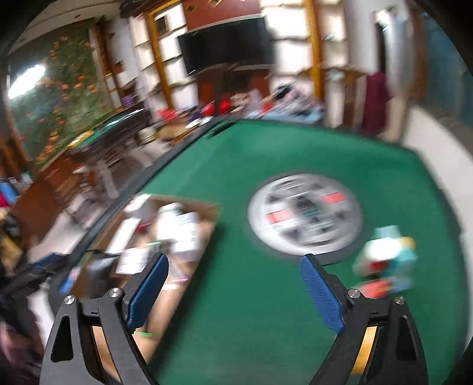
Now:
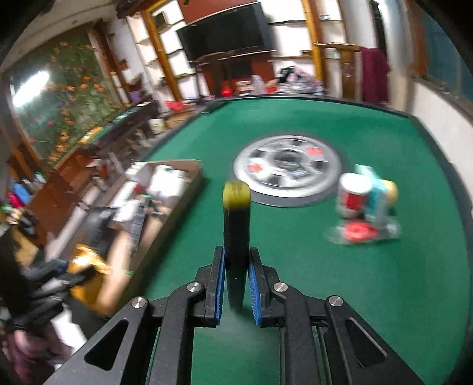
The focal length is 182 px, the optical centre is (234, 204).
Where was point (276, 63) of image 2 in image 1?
[274, 79]
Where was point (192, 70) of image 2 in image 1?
[188, 79]
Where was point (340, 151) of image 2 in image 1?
[358, 196]
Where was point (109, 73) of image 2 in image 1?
[105, 75]
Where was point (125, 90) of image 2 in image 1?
[119, 94]
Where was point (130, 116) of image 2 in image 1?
[122, 123]
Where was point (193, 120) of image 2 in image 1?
[195, 142]
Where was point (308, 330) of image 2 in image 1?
on the gripper
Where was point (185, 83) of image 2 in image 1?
[180, 92]
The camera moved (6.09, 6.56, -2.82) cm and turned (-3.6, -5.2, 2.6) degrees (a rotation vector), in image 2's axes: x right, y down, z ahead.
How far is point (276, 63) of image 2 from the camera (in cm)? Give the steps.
Same point in image 1: (274, 79)
Lens distortion: too large to triangulate
Depth: about 167.4 cm
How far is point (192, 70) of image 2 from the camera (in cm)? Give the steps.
Same point in image 1: (188, 79)
Lens distortion: too large to triangulate
Depth: about 214.1 cm
